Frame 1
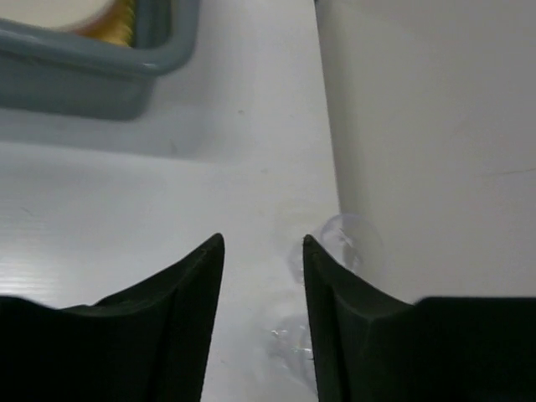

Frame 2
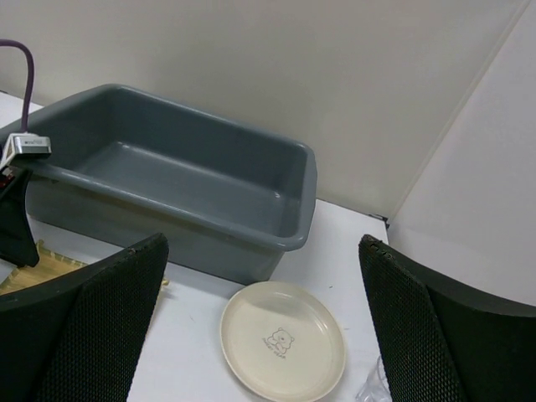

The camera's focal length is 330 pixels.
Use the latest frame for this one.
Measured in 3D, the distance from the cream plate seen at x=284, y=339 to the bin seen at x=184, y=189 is 0.397m.
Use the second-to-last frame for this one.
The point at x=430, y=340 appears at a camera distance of 0.032m.
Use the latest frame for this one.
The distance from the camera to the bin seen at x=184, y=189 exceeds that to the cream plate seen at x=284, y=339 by 0.229m.
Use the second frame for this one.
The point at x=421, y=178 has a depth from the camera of 0.801m.
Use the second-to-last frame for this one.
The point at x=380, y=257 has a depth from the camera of 0.419m.
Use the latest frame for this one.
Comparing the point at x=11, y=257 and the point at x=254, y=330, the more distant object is the point at x=254, y=330.
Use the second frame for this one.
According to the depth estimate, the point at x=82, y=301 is 0.083m from the camera.
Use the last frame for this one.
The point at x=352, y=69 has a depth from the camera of 0.702m.
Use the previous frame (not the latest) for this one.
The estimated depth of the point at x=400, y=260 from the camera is 0.389m.
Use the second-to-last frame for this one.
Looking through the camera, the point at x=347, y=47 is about 0.527m away.
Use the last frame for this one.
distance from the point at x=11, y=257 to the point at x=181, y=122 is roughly 0.459m
